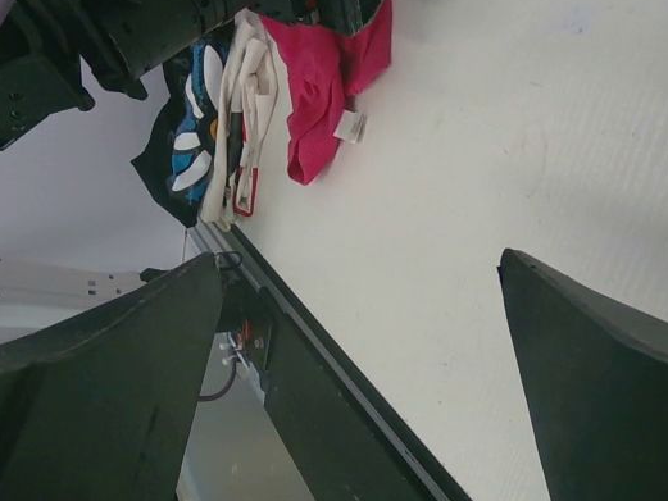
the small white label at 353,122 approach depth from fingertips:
25.5 cm
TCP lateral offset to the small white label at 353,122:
1.1 cm left
